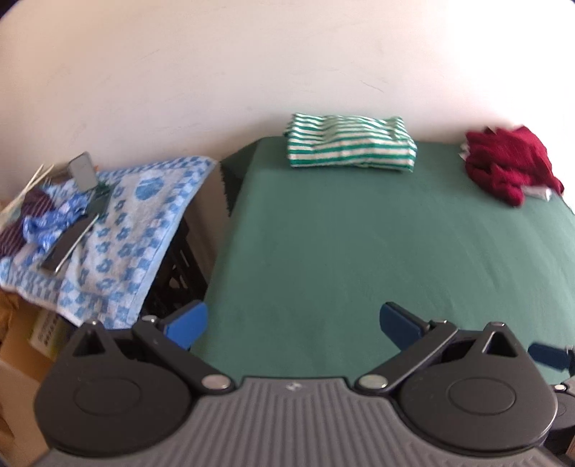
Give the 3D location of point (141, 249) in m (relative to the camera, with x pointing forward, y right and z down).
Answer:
(0.361, -0.236, 0.014)

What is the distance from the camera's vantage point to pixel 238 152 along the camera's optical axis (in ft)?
2.032

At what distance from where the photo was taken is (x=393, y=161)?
0.449 metres

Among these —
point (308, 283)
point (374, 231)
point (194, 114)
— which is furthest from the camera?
point (194, 114)

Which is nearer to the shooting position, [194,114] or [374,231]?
[374,231]

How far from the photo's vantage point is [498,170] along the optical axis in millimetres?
396

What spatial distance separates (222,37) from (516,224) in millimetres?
682

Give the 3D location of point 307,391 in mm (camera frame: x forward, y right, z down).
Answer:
(57, 3, 37)

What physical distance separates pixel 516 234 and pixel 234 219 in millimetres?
469

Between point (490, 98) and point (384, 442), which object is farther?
point (490, 98)

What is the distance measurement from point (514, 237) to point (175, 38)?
2.513ft

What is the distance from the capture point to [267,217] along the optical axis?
38.4 centimetres

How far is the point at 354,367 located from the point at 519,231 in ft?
1.253

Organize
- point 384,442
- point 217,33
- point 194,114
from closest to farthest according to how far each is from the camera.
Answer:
point 384,442
point 217,33
point 194,114

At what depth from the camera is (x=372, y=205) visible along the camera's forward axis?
0.398 m

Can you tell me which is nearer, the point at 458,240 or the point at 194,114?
the point at 458,240

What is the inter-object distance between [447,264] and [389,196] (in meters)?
0.155

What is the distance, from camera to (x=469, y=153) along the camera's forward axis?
484 mm

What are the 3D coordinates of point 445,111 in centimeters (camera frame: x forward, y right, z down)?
(52.4, 36.8, -31.3)

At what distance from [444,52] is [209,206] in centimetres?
74.1

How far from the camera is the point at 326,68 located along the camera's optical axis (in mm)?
482

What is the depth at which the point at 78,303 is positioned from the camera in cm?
28.4

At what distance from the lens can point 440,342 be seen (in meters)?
0.076
